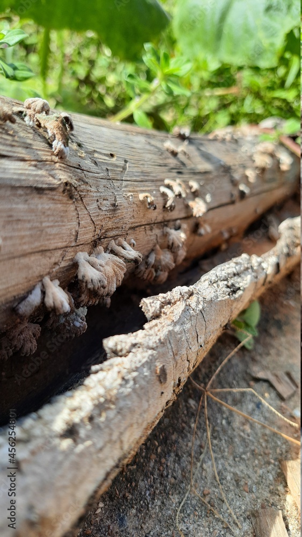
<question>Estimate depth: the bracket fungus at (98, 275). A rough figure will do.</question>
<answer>about 18 centimetres</answer>
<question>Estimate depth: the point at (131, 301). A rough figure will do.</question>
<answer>about 25 centimetres</answer>
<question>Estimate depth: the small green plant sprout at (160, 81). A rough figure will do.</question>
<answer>about 30 centimetres</answer>
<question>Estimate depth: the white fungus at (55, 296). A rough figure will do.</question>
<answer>about 17 centimetres</answer>
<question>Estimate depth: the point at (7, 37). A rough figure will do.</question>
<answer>about 20 centimetres</answer>
